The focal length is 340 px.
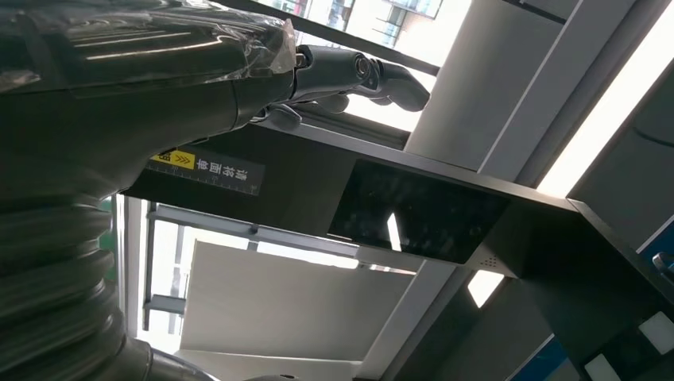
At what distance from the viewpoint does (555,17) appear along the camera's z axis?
1.61 m

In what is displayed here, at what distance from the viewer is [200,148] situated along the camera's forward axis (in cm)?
37.5
